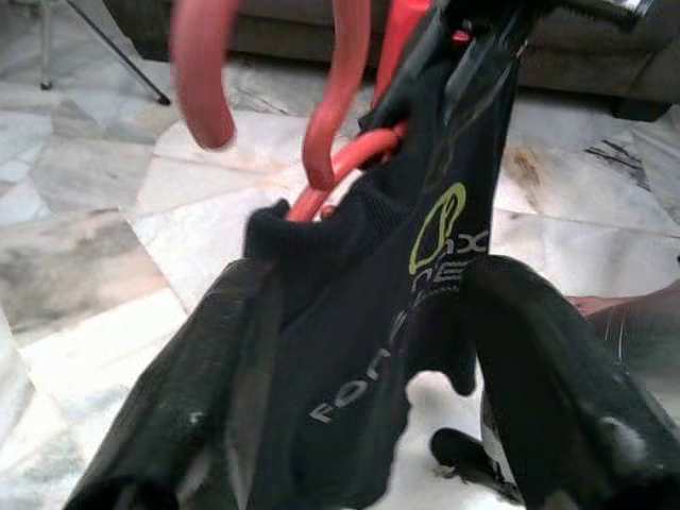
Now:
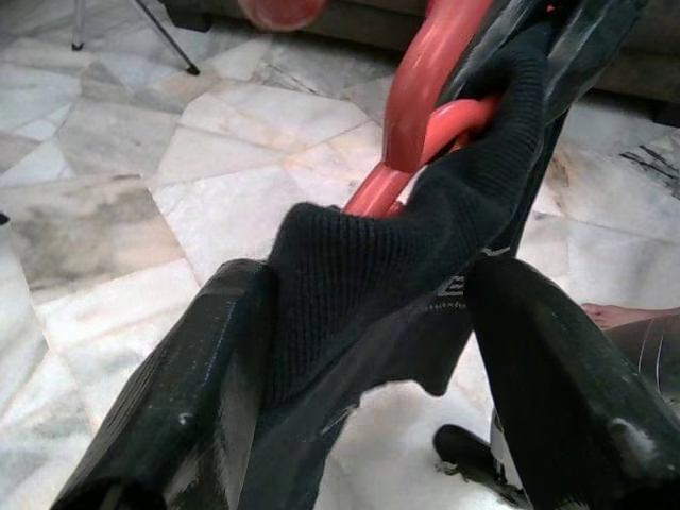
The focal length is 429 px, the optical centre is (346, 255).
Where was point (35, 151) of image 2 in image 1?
[9, 192]
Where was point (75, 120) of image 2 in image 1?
[49, 159]
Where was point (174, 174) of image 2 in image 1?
[152, 204]
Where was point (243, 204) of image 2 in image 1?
[223, 228]
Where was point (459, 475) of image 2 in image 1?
[458, 477]
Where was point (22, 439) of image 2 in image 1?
[13, 486]
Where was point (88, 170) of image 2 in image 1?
[65, 207]
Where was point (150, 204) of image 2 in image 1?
[130, 236]
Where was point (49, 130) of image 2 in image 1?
[22, 170]
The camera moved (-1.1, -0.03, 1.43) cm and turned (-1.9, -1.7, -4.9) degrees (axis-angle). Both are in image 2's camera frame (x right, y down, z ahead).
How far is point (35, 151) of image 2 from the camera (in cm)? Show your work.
Same point in image 1: (9, 192)
Lens distortion: small
Without the rotation = (9, 192) rotated by (1.9, 1.7, 4.9) degrees = (34, 151)
Shift in x = 34 − 35 = -1 px, too small to triangulate
Depth by eye ≈ 111.0 cm
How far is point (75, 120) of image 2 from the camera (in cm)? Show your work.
Same point in image 1: (49, 159)
Lens distortion: small
Without the rotation = (49, 159) rotated by (1.9, 1.7, 4.9) degrees = (75, 122)
Shift in y = 122 − 120 = 2 px, too small to triangulate
Depth by eye ≈ 117.4 cm
